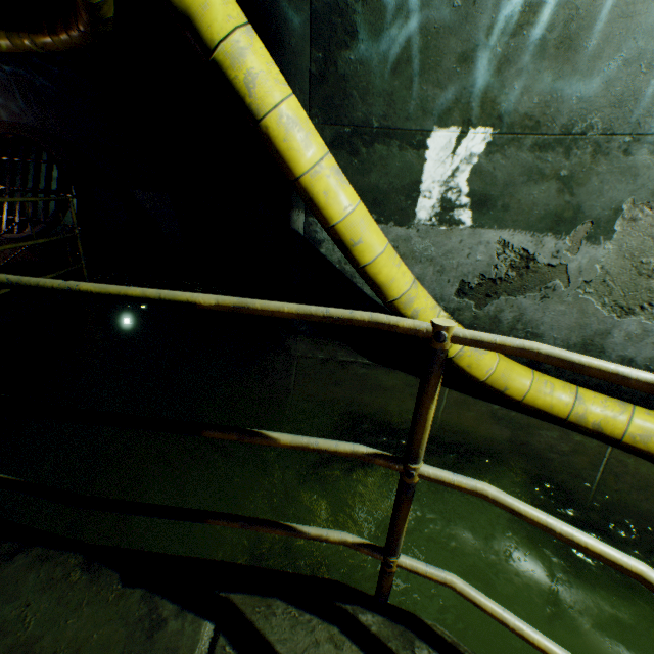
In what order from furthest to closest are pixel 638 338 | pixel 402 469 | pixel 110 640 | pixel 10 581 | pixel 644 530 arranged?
1. pixel 638 338
2. pixel 644 530
3. pixel 10 581
4. pixel 110 640
5. pixel 402 469

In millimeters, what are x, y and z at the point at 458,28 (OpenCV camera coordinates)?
(1121, -2551, 2791)

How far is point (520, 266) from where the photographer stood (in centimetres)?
365

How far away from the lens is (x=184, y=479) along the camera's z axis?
3.04 metres

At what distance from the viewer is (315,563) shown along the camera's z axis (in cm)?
244

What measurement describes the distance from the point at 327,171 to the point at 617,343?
340 cm

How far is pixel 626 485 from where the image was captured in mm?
3039

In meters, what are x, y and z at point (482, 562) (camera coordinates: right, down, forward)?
(1.21, 1.83, 2.54)

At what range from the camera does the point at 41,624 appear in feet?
3.98

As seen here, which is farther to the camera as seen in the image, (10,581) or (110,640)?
(10,581)

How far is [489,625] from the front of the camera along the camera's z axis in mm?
2158

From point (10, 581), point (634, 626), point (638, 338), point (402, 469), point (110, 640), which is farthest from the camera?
point (638, 338)

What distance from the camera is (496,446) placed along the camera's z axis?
11.5 feet

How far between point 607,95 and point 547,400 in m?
2.84

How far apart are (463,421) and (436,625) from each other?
2733mm

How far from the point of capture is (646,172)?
2.90m

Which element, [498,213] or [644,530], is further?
[498,213]

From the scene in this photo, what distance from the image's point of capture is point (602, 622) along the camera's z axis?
2.22 m

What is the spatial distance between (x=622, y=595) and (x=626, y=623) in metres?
0.22

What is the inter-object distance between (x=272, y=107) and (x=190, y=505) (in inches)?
128

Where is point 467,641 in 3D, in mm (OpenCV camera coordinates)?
(890, 1991, 2072)

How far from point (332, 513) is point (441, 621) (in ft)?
3.39

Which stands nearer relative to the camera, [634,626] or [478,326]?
[634,626]
